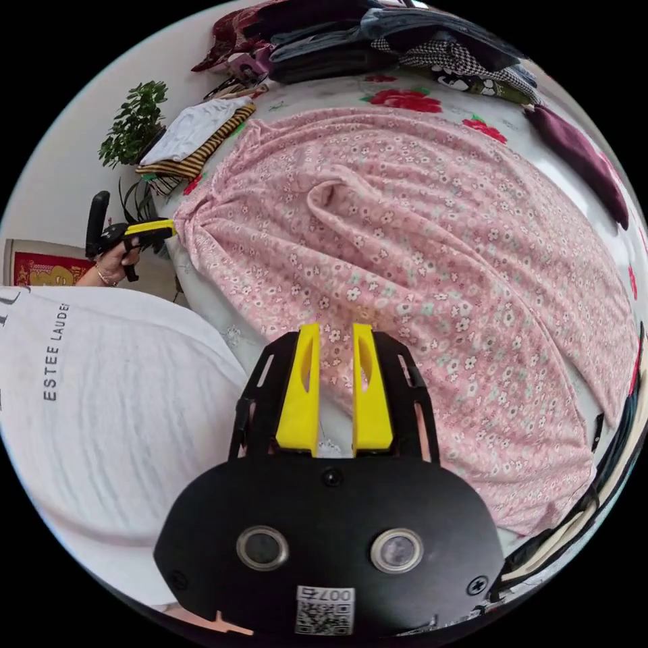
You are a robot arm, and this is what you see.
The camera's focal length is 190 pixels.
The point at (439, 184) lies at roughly 6.4 inches from the camera.
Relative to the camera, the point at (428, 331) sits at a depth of 6.6 inches.
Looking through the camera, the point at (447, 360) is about 6.3 inches away.
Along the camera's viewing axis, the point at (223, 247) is 10.4 inches out.
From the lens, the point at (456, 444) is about 5.9 inches away.
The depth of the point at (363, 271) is 7.2 inches.
